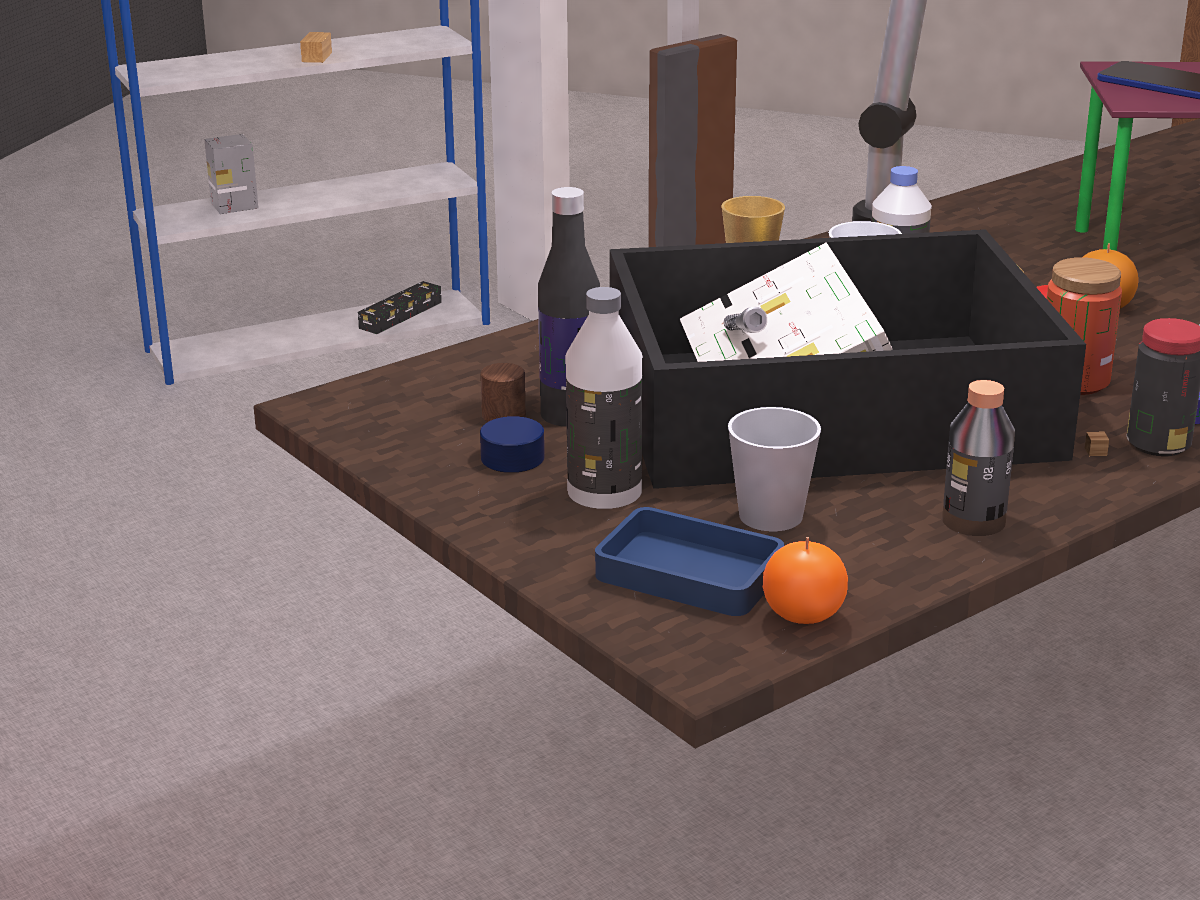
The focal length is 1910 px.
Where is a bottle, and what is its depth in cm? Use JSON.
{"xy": [562, 299], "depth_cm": 181.2}
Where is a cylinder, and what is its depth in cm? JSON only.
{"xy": [502, 391], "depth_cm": 185.9}
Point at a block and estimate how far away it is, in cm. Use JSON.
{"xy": [1096, 443], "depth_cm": 180.4}
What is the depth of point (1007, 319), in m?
1.925
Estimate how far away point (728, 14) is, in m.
5.046
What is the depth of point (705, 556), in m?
1.641
